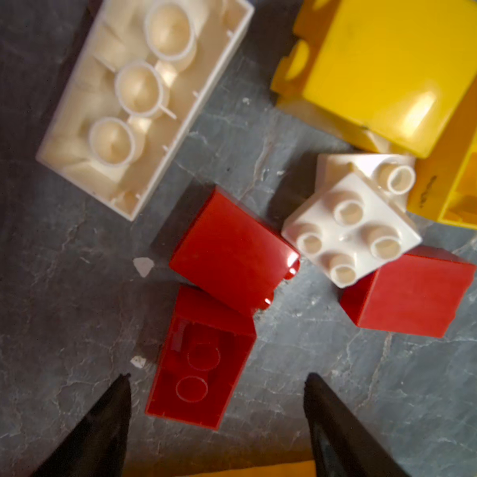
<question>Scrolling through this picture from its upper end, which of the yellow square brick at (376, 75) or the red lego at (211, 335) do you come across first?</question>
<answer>The yellow square brick</answer>
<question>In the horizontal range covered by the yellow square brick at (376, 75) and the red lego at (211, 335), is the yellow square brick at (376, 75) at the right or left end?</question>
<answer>Right</answer>
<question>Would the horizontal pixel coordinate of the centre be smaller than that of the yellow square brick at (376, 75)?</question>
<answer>Yes</answer>
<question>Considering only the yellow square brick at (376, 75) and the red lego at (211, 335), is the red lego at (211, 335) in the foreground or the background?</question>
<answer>The background</answer>
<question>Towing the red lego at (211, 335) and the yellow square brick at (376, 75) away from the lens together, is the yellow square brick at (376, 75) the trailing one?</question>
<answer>Yes</answer>
